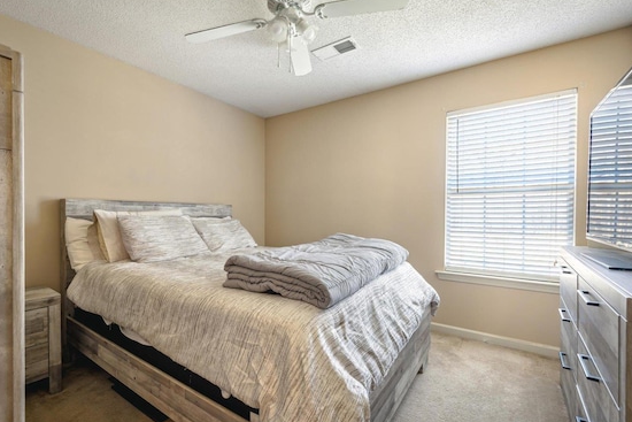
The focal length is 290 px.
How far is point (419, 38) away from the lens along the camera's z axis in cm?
228

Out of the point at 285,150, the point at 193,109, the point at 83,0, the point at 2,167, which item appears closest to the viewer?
the point at 2,167

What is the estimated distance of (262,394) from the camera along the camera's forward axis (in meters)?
1.05

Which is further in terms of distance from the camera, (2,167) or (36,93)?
(36,93)

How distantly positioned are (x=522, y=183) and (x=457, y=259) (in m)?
0.85

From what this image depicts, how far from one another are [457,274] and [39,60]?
389 cm

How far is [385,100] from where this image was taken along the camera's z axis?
3184 millimetres

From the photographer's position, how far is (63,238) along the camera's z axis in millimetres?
2136

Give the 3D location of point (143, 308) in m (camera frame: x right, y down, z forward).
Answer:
(-0.95, 0.54, 1.53)

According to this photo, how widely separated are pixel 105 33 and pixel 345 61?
6.37 feet

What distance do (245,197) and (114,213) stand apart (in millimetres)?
1740

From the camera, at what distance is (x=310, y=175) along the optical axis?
373 centimetres

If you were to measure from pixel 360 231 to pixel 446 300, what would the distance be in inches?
42.9

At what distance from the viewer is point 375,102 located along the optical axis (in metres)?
3.25

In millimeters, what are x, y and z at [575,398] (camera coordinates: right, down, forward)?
(1254, 912, 1491)

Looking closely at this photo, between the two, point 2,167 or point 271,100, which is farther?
point 271,100

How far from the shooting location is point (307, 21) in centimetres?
198

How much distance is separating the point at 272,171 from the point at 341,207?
1216 mm

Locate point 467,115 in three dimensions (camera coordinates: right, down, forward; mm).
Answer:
(1403, -892, 2805)

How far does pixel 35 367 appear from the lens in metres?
1.70

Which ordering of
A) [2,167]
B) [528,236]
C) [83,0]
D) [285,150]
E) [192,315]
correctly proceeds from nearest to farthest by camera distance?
[2,167] < [192,315] < [83,0] < [528,236] < [285,150]

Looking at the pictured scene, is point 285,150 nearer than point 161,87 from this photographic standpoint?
No

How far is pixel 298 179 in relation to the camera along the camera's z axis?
3.85 metres
